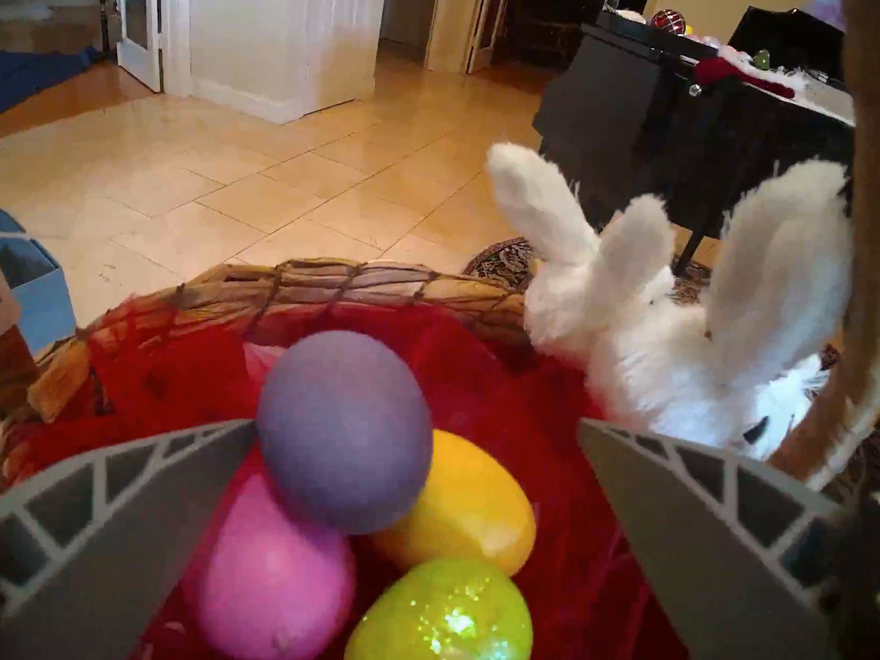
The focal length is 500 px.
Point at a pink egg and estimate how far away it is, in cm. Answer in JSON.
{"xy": [268, 595], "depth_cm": 9.0}
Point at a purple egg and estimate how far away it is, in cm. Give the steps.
Pixel: (341, 411)
Opposite edges: (265, 459), (426, 405)
Size in the image = sqrt((426 - 265)^2 + (459 - 405)^2) = 170 px
True size: about 3.5 cm
Depth = focal length * true size / size in the image = 500 * 3.5 / 170 = 10.3 cm
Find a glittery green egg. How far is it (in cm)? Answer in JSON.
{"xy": [437, 653], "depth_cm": 8.9}
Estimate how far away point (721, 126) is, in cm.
85.2
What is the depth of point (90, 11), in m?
3.82
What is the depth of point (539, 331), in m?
0.17
